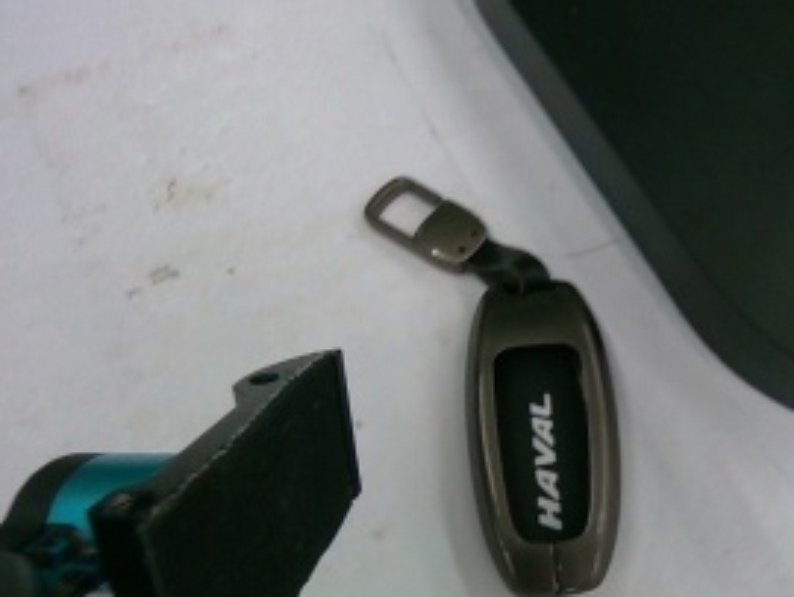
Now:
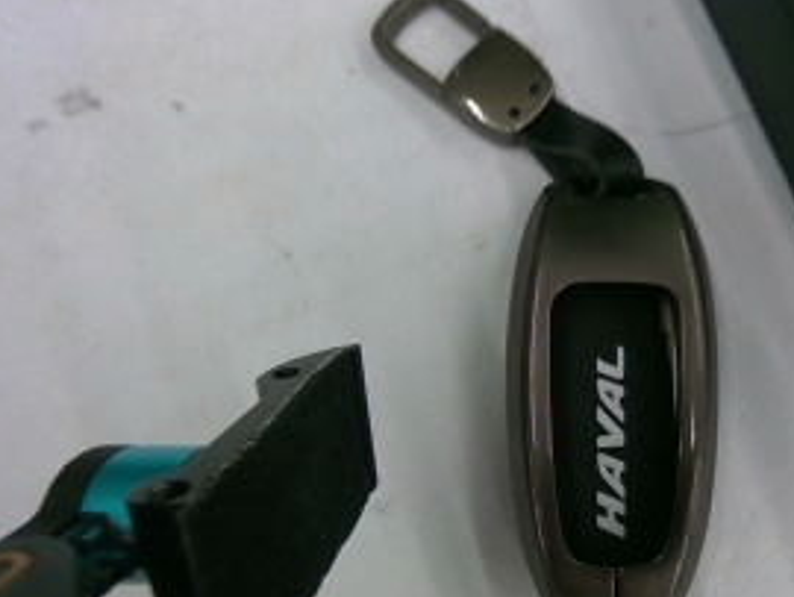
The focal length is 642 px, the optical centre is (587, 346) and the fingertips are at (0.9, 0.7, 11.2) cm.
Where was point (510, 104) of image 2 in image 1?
[458, 244]
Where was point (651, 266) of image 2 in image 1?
[560, 332]
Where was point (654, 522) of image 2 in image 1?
[580, 510]
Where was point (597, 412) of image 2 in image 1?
[533, 440]
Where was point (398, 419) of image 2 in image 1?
[387, 465]
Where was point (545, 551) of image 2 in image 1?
[500, 537]
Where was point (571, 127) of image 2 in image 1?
[500, 253]
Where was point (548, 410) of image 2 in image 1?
[496, 437]
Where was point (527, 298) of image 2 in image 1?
[476, 362]
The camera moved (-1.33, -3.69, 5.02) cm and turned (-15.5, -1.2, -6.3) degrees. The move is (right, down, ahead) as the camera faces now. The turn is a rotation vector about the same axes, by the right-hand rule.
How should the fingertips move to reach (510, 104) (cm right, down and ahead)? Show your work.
Match in image 1: (458, 244)
Lens distortion: small
With the camera's turn undone = (458, 244) rotated by (15.5, 1.2, 6.3) degrees = (484, 40)
Shift in y = 40 - 104 = -64 px
Pixels from centre = 40 - 346 = -306 px
Depth = (focal length * move down - pixels from centre * move ahead) / shift = (642 * (-3.69) - (-306) * 5.02) / (-64) = (-2368.98 - (-1536.12)) / (-64) = -832.86 / (-64) = 13.0 cm
Right of the camera = (x - centre x) * depth / focal length = (510 - 587) * 13.0 / 642 = -1.6 cm
Down from the camera = (y - centre y) * depth / focal length = (104 - 346) * 13.0 / 642 = -4.9 cm
From the fingertips = (right, down, depth) - fingertips = (-1.6, -4.9, 13.0) - (0.9, 0.7, 11.2) = (-2.5, -5.6, 1.8) cm
Would closing now pinch that exact spot? no
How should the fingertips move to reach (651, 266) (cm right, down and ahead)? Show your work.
Match in image 1: (560, 332)
Lens distortion: small
With the camera's turn undone = (560, 332) rotated by (15.5, 1.2, 6.3) degrees = (584, 151)
Shift in y = 151 - 266 = -115 px
Pixels from centre = 151 - 346 = -195 px
Depth = (focal length * move down - pixels from centre * move ahead) / shift = (642 * (-3.69) - (-195) * 5.02) / (-115) = (-2368.98 - (-978.9)) / (-115) = -1390.08 / (-115) = 12.1 cm
Right of the camera = (x - centre x) * depth / focal length = (651 - 587) * 12.1 / 642 = 1.2 cm
Down from the camera = (y - centre y) * depth / focal length = (266 - 346) * 12.1 / 642 = -1.5 cm
From the fingertips = (right, down, depth) - fingertips = (1.2, -1.5, 12.1) - (0.9, 0.7, 11.2) = (0.3, -2.2, 0.9) cm
Would closing now pinch that exact spot? no
